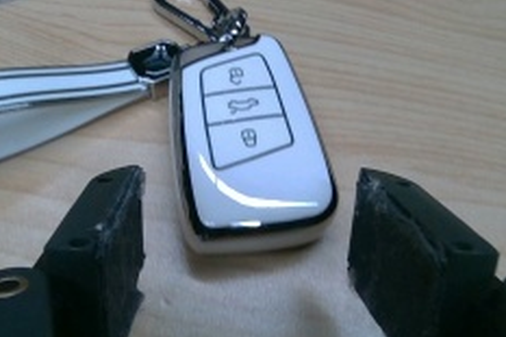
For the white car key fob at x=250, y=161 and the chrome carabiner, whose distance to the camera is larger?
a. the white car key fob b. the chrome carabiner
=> b.
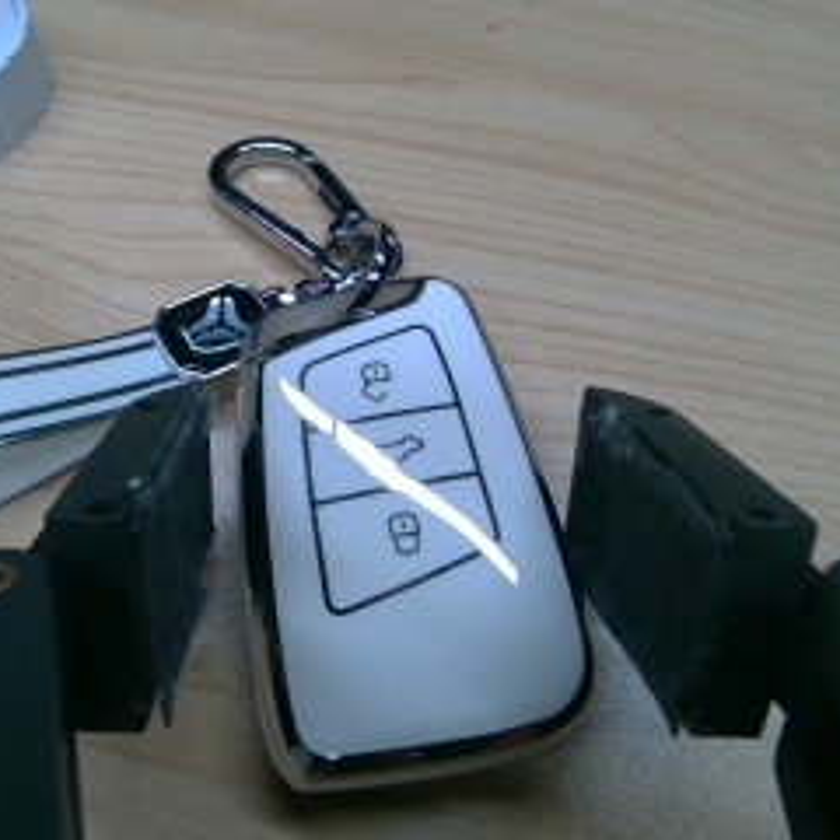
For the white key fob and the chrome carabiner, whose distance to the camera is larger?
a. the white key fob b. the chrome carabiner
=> b.
